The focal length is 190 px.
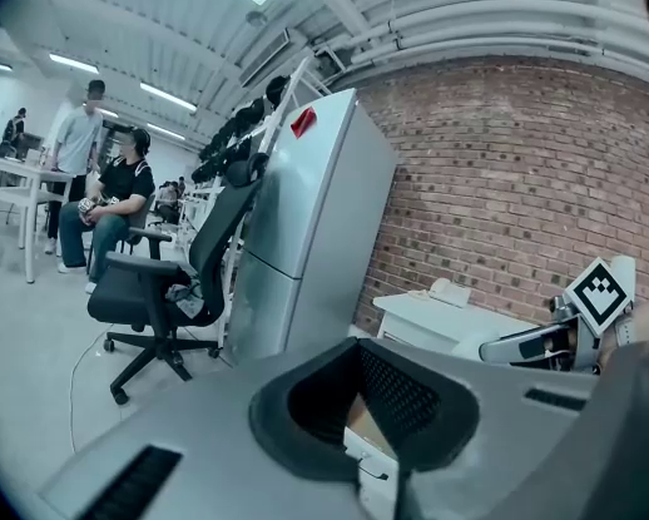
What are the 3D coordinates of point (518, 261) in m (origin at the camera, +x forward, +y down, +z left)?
(0.606, 0.021, -0.883)

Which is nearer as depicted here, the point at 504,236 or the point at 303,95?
the point at 504,236

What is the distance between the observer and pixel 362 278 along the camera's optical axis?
1.095 m

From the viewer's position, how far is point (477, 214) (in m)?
0.748

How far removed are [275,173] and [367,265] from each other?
2.352 feet

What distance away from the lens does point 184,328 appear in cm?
112.8

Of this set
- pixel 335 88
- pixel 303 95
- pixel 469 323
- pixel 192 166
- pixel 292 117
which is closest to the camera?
pixel 469 323

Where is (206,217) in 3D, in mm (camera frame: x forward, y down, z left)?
(1696, -395, 1157)

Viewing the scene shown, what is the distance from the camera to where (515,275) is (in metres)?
0.610

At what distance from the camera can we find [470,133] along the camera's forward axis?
0.761m

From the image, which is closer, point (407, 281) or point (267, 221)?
point (267, 221)

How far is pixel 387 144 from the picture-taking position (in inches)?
35.57

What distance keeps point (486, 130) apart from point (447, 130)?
23.9 centimetres

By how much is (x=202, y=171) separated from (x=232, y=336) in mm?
2132

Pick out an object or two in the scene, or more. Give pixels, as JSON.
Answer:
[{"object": "desk", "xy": [439, 318]}]

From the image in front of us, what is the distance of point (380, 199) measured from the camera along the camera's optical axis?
996 mm

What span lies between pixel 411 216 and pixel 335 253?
53.2 centimetres

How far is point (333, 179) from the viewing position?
716mm
